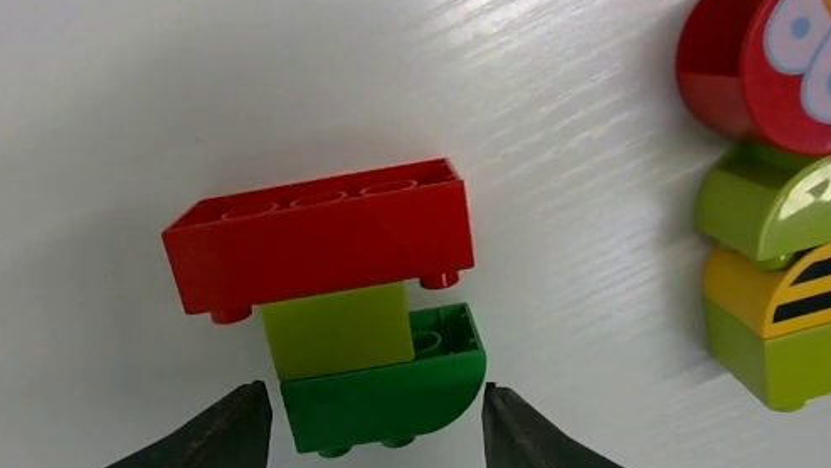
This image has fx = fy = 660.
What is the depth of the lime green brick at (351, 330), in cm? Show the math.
Real span: about 3.1 cm
Opposite edges: (270, 344), (407, 321)
Span in the image = sqrt((407 - 270)^2 + (344 - 321)^2) = 139 px
Depth = focal length * real span / span in the image = 660 * 3.1 / 139 = 14.7 cm
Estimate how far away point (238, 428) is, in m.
0.123
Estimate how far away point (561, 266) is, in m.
0.174
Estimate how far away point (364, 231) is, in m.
0.135
